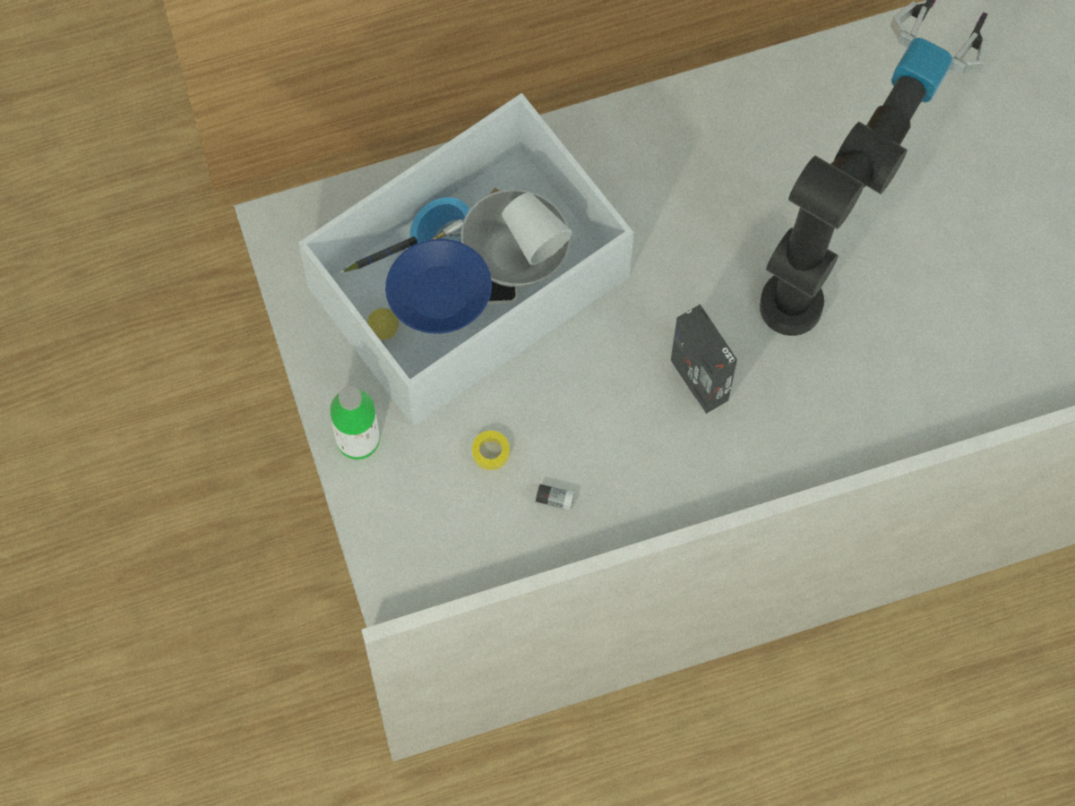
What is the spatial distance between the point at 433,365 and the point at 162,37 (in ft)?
4.47

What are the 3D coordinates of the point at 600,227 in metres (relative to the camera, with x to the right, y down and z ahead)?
(0.089, -0.248, 3.966)

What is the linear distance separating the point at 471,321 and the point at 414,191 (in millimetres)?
232

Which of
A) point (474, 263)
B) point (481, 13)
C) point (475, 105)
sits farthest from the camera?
point (475, 105)

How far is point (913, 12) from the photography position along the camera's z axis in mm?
3822

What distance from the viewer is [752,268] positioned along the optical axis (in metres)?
4.03

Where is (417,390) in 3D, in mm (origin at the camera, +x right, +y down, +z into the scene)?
(-164, -18, 3827)

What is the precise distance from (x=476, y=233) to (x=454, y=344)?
0.16 m

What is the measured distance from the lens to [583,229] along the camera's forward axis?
159.31 inches

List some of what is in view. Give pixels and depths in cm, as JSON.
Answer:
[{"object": "plug", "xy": [450, 229], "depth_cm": 391.4}, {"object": "cup", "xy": [535, 227], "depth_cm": 386.9}]

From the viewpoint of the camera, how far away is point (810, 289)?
12.541ft

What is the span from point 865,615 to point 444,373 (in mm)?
1069

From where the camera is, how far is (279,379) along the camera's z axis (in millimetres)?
4718

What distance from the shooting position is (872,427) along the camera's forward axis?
3956 millimetres

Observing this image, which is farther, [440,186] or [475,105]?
[475,105]

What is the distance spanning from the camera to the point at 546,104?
16.009 ft

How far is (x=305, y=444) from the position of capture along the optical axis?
468.1 cm

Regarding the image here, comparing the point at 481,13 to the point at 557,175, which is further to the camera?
the point at 481,13
